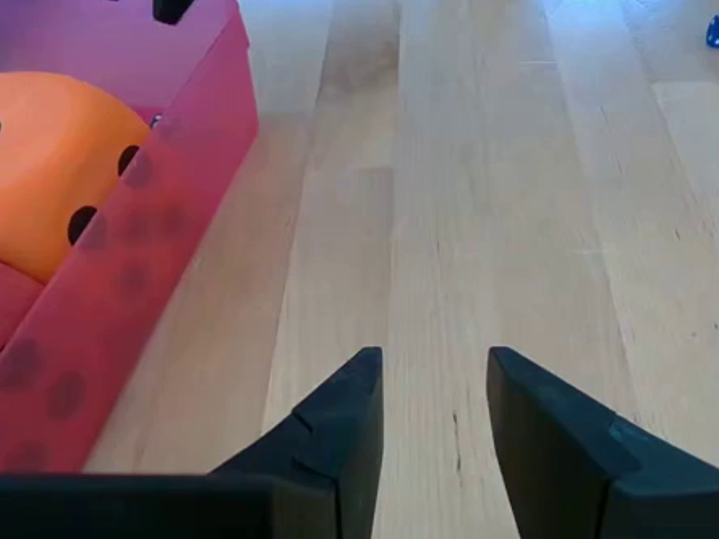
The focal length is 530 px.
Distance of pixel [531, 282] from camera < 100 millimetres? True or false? false
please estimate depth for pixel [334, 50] roughly 33.7 centimetres
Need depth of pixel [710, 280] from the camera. roughly 21.7 centimetres
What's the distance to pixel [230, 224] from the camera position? roughly 26.5 centimetres
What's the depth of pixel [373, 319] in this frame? roughly 22.3 centimetres
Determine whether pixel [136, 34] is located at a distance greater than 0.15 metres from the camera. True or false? true
